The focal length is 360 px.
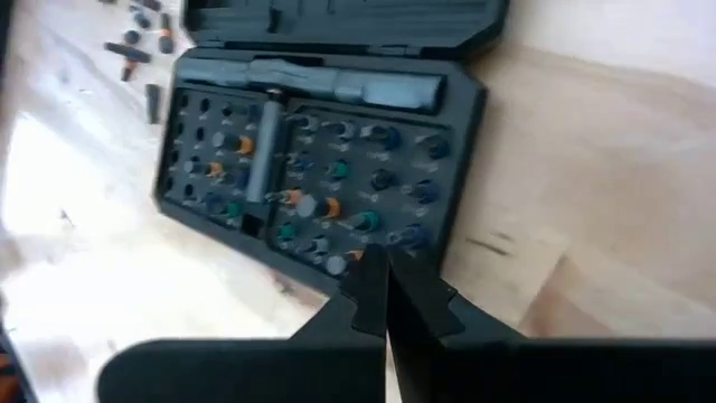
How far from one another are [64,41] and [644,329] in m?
0.45

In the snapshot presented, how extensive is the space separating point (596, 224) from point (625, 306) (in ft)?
0.08

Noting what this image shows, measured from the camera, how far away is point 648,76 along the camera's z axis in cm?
9.9

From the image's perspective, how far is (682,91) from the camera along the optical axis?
9.5 cm

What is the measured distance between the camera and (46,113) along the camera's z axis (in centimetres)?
35.1

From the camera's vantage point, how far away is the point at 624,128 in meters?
0.10

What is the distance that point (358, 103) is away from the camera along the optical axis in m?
0.13

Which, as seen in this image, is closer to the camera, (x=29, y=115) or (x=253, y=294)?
(x=253, y=294)

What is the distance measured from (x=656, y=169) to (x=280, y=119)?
12.4cm

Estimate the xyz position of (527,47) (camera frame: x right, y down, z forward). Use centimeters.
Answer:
(5.5, -5.0, 11.6)

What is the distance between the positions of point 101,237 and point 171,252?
0.333 ft

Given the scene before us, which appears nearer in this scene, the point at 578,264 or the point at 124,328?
the point at 578,264

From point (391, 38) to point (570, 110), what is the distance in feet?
0.21

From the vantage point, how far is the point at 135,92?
256 mm

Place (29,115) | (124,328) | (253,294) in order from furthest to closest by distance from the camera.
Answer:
(29,115) → (124,328) → (253,294)

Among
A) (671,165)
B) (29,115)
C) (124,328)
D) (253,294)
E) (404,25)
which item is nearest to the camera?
(671,165)

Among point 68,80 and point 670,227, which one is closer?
point 670,227

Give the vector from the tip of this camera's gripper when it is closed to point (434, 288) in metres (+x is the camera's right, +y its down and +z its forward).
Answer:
(0.005, -0.001, -0.034)

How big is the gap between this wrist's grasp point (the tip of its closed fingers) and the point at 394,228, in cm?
2.0

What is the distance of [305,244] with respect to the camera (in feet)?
0.48

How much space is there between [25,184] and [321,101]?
1.344ft

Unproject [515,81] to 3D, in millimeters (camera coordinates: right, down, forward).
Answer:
(52, -40, 118)

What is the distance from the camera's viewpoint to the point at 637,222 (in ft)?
0.33

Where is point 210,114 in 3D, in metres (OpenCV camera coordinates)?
(-0.070, -0.042, 0.174)

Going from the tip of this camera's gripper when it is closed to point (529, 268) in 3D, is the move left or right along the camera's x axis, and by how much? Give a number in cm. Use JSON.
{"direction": "right", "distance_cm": 4.5}

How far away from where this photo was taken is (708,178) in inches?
3.64

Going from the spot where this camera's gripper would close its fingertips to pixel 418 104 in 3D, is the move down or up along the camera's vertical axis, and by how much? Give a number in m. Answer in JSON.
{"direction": "up", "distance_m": 0.051}
